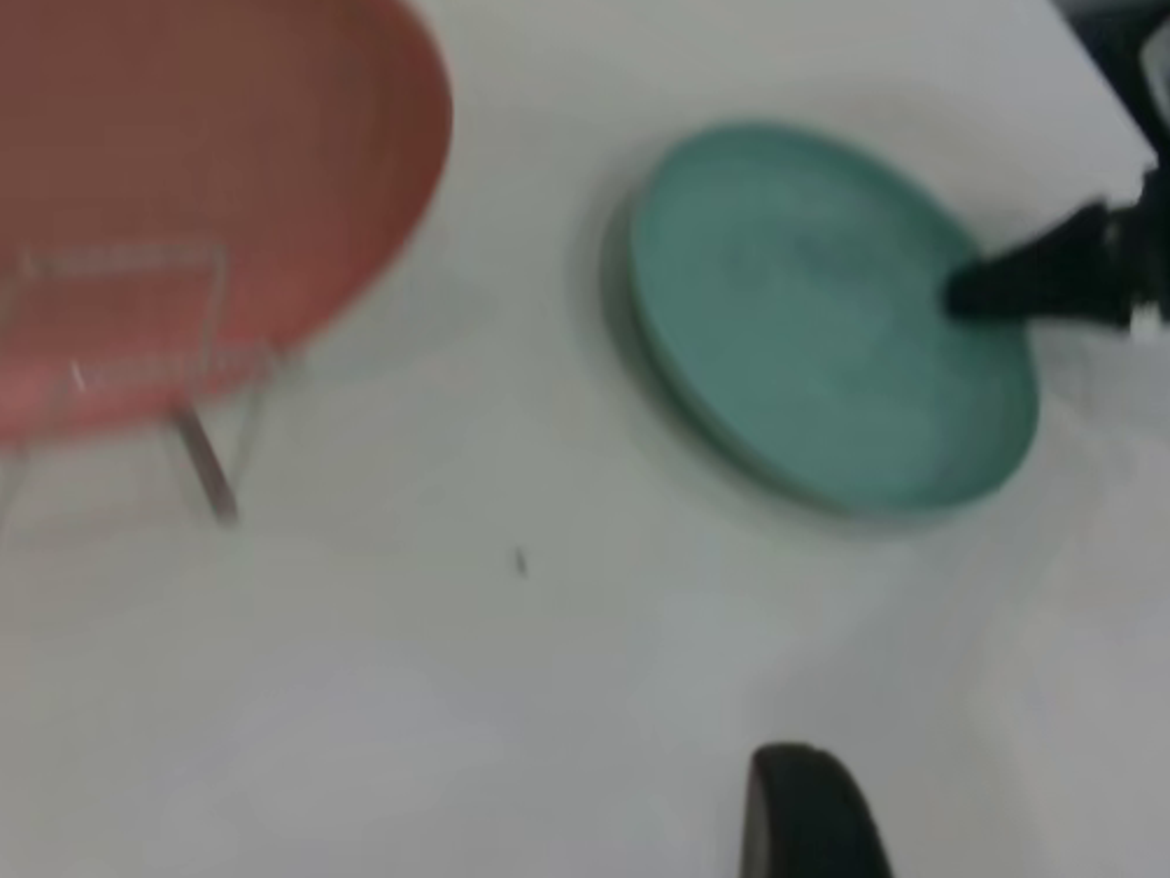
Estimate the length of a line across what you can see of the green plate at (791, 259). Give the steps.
True size ~ 19.3 cm
Opposite edges: (648, 191), (1020, 464)
Size in the image = sqrt((1020 - 648)**2 + (464 - 191)**2) = 461 px
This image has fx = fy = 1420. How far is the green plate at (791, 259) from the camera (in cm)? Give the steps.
Distance from the camera = focal length * true size / size in the image = 1420 * 19.3 / 461 = 59.4 cm
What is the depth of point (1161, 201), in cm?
54.7
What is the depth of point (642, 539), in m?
0.53
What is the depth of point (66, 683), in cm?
41.6
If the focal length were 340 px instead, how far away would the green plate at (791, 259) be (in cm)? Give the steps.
Distance from the camera = focal length * true size / size in the image = 340 * 19.3 / 461 = 14.2 cm
